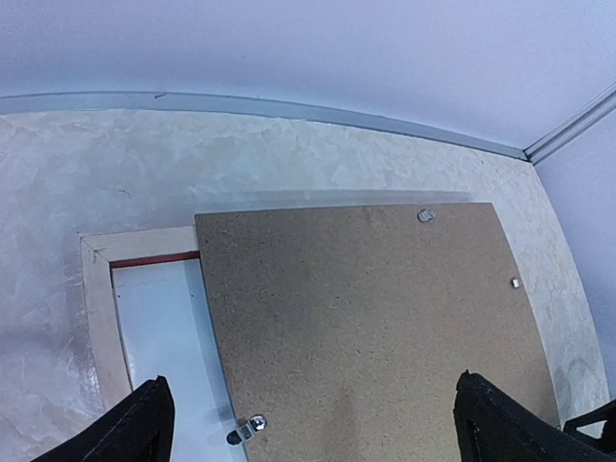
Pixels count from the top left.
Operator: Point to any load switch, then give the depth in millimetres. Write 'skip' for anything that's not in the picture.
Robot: skip
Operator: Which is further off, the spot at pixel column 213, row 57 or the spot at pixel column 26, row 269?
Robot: spot at pixel column 213, row 57
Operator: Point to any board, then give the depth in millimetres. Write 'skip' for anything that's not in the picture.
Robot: column 365, row 318, 205 millimeters
